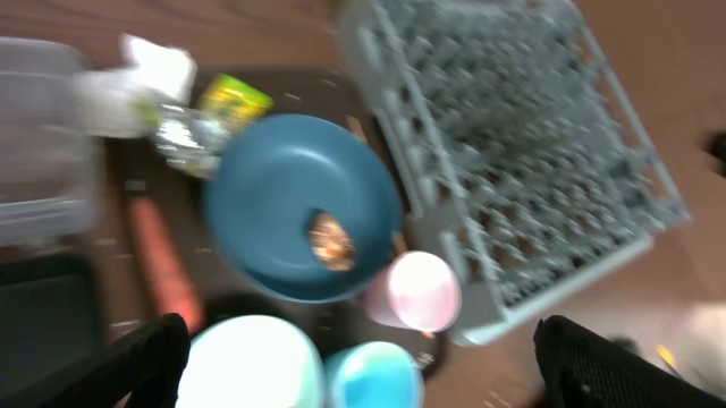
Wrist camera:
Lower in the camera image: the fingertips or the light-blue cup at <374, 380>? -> the light-blue cup at <374, 380>
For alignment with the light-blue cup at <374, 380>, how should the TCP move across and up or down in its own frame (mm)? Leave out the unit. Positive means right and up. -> [9, -221]
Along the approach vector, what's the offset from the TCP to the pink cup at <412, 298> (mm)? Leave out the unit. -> 205
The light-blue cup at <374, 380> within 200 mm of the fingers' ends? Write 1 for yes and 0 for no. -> 0
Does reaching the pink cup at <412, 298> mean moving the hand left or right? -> right
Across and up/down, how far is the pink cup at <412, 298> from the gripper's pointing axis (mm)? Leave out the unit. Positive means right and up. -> [45, -163]
